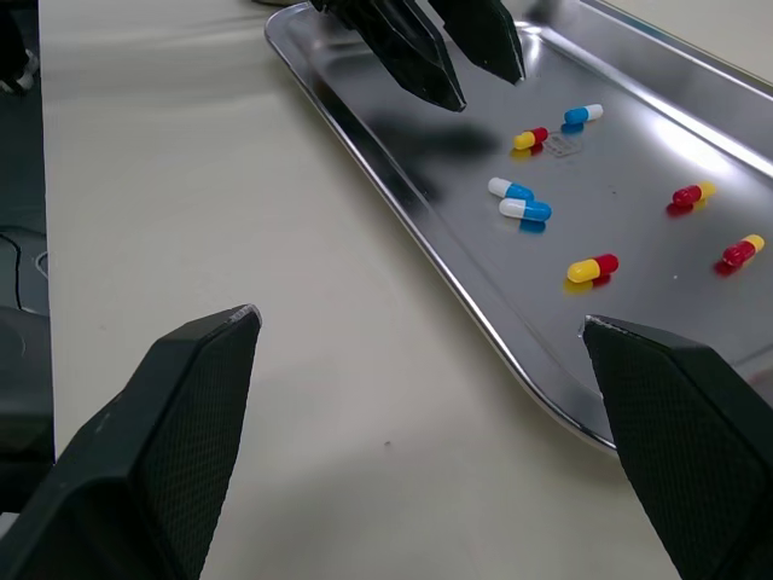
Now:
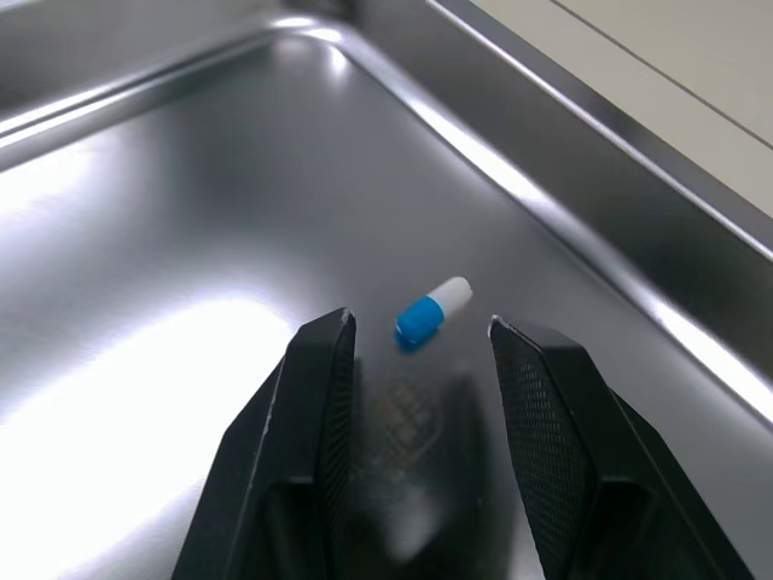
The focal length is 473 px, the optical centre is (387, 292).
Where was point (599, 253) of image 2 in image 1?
[673, 118]
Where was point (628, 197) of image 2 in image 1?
[691, 84]
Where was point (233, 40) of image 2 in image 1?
hidden
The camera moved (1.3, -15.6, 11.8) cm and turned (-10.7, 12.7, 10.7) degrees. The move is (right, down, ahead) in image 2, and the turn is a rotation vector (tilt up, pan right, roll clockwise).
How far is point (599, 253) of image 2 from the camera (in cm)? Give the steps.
Same point in image 1: (673, 118)
Lens distortion: small
With the camera's turn undone = (673, 118) rotated by (10.7, -12.7, -10.7) degrees = (521, -10)
Parallax in y = -10 - 253 = -263 px
Pixels from centre = -10 - 292 = -302 px
Depth = (focal length * move down - pixels from centre * move ahead) / parallax = (473 * (-15.6) - (-302) * 11.8) / (-263) = (-7378.8 - (-3563.6)) / (-263) = -3815.2 / (-263) = 14.5 cm
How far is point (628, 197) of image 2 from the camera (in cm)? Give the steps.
Same point in image 1: (691, 84)
Lens distortion: small
With the camera's turn undone = (691, 84) rotated by (10.7, -12.7, -10.7) degrees = (534, -48)
Parallax in y = -48 - 197 = -245 px
Pixels from centre = -48 - 292 = -340 px
Depth = (focal length * move down - pixels from centre * move ahead) / parallax = (473 * (-15.6) - (-340) * 11.8) / (-245) = (-7378.8 - (-4012)) / (-245) = -3366.8 / (-245) = 13.7 cm
